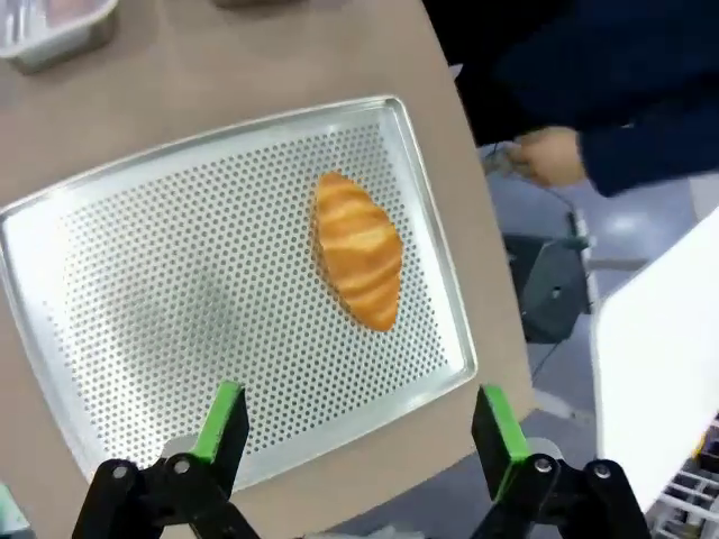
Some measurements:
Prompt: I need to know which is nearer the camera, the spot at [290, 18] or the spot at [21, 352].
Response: The spot at [21, 352] is in front.

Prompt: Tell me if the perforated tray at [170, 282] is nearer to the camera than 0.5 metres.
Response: yes

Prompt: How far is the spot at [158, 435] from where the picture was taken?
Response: Maybe 0.311 metres.

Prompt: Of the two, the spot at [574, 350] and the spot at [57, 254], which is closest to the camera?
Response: Closer: the spot at [57, 254]

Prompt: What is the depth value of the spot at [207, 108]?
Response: The depth is 0.324 metres.

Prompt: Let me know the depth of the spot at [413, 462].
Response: About 0.408 metres from the camera.

